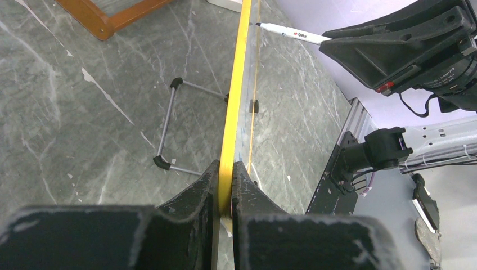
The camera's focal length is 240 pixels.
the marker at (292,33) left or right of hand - right
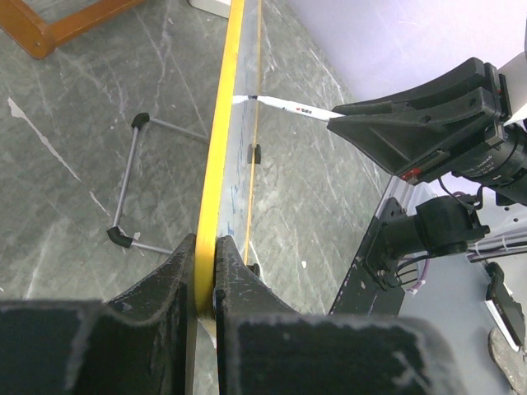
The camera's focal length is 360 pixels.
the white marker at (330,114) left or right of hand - right
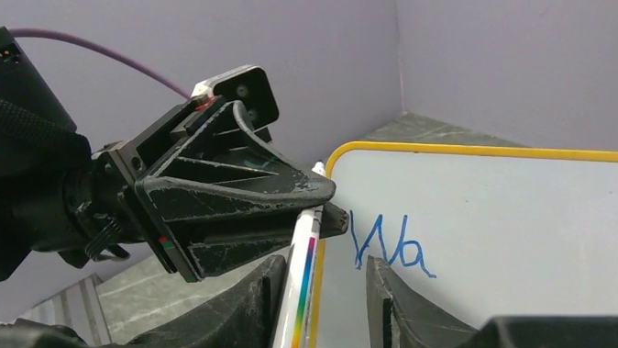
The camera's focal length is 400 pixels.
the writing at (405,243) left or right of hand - right
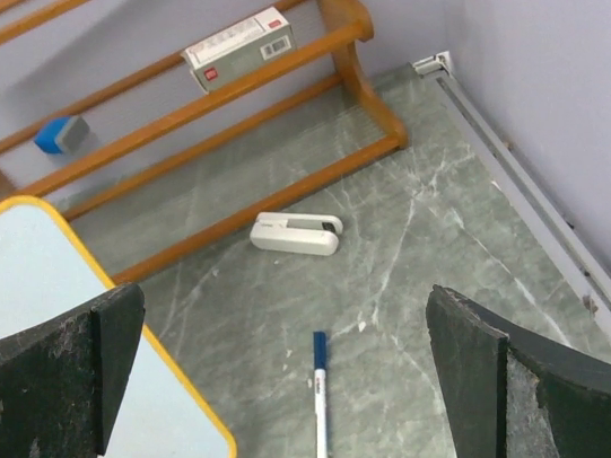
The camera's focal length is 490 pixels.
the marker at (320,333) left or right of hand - right
